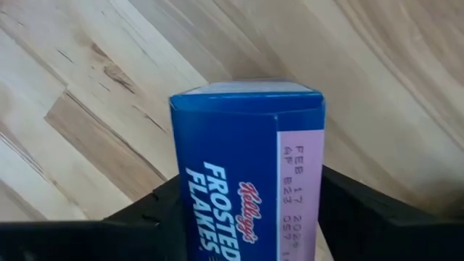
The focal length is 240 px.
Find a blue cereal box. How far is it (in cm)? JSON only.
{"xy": [249, 123], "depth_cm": 6.3}
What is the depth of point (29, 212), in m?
0.24
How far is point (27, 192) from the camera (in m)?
0.23
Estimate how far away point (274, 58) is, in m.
0.17
